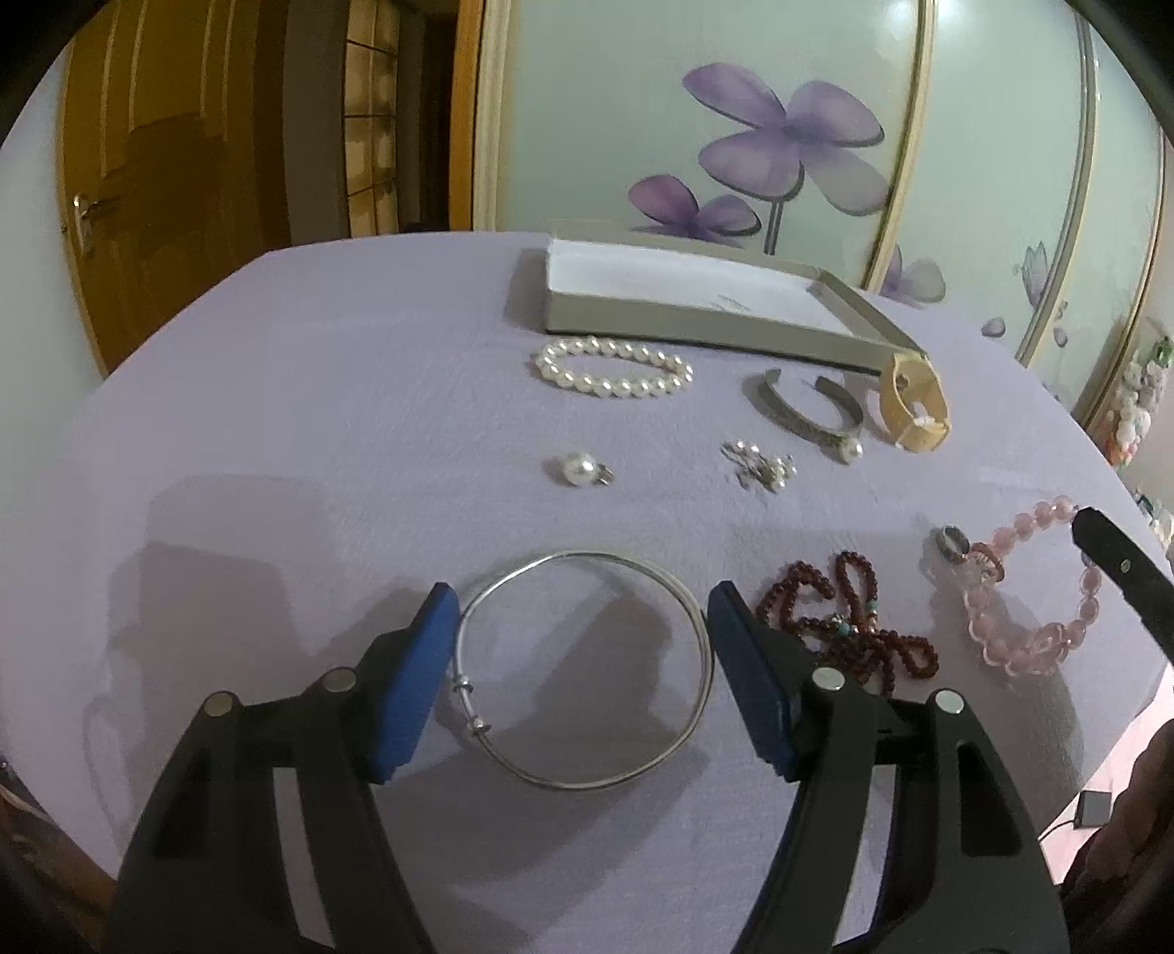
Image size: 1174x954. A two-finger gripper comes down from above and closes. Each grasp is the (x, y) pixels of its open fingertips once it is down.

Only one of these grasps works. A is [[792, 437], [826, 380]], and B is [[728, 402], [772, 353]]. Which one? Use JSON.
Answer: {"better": "A", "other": "slips"}

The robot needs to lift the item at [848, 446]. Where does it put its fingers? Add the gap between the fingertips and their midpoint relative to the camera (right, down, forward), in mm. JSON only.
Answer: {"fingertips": [[742, 382], [880, 440]], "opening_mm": 88, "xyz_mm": [127, -38, 227]}

